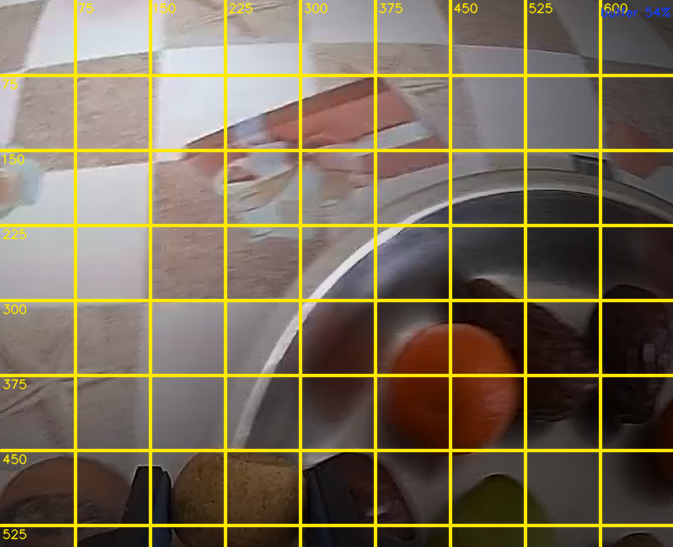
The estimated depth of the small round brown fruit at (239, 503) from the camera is 10.7 centimetres.
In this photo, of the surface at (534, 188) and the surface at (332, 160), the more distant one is the surface at (332, 160).
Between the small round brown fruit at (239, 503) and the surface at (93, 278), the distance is 14.0 centimetres.
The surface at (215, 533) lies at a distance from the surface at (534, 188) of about 16.1 centimetres.
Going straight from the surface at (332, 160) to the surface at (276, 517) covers 16.6 centimetres.
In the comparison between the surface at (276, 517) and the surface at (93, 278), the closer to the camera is the surface at (276, 517).
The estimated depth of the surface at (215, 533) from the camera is 10.6 centimetres.
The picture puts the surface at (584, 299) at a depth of 22.6 centimetres.
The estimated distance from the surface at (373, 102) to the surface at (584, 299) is 11.9 centimetres.
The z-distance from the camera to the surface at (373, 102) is 26.1 centimetres.
